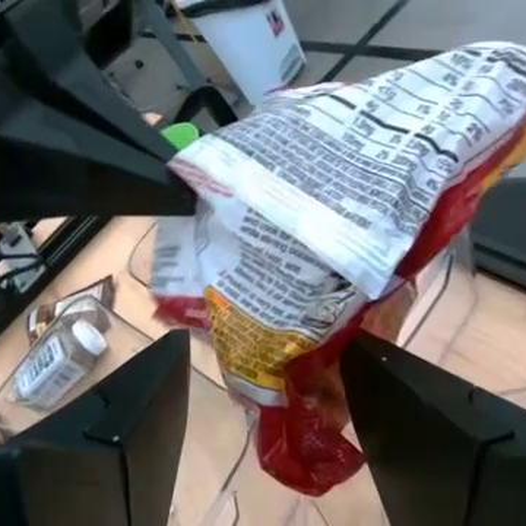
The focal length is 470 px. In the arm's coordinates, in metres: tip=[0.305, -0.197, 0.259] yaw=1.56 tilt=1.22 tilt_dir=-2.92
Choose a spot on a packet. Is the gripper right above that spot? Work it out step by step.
Packet: at (341, 181)
Spot straight below the gripper: (263, 346)
Error right in the image ≈ 0.031 m
Error up in the image ≈ 0.023 m
Image right, in the arm's axes = (cos(yaw), sin(yaw)) = (cos(1.56), sin(1.56)) = (0.011, 1.000)
Image up, in the arm's axes = (-sin(yaw), cos(yaw)) = (-1.000, 0.011)
Move = error right × image right + error up × image up = 0.031 × (0.011, 1.000) + 0.023 × (-1.000, 0.011) = (-0.023, 0.031) m
Target = tip + move = (0.305, -0.197) + (-0.023, 0.031) = (0.282, -0.166) m
Distance to move = √((-0.023)² + 0.031²) = 0.039 m
Lined up (within 0.02 m)? 0.039 ≥ 0.02, so no
